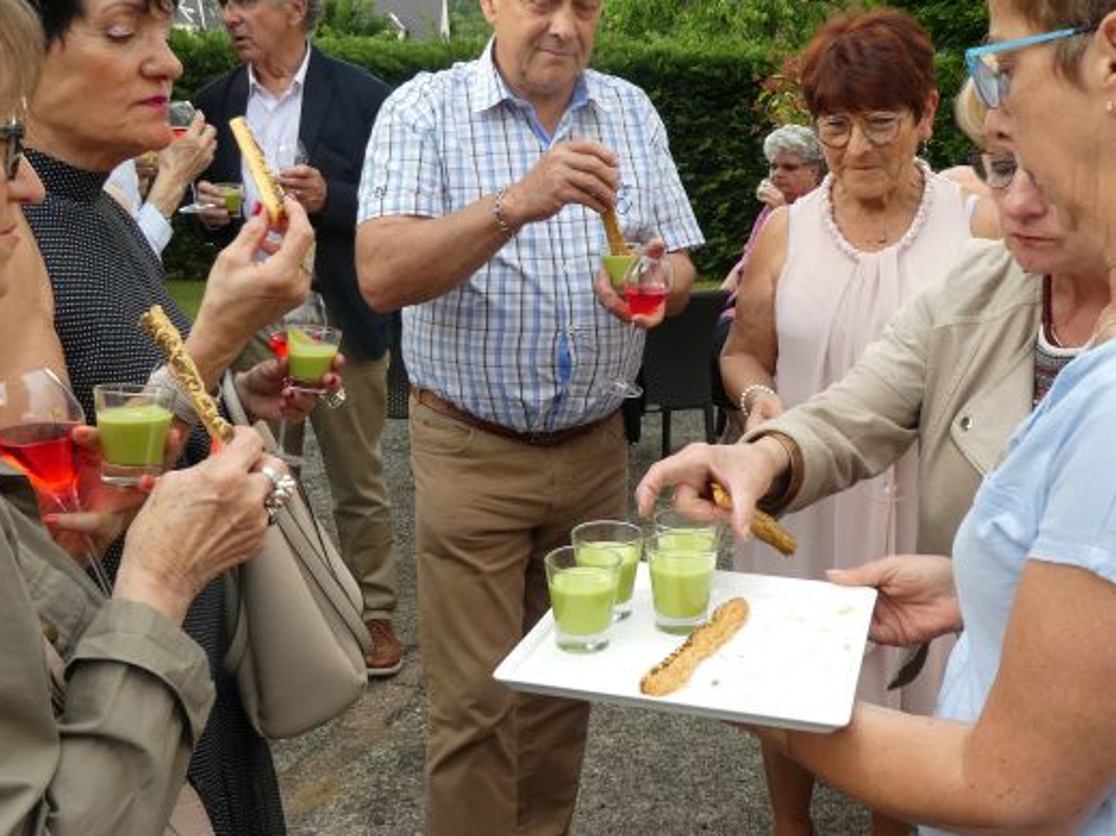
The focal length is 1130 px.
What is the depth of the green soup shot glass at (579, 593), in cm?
170.7
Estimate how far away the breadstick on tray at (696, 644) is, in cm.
162.8
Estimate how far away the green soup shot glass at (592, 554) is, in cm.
192.6
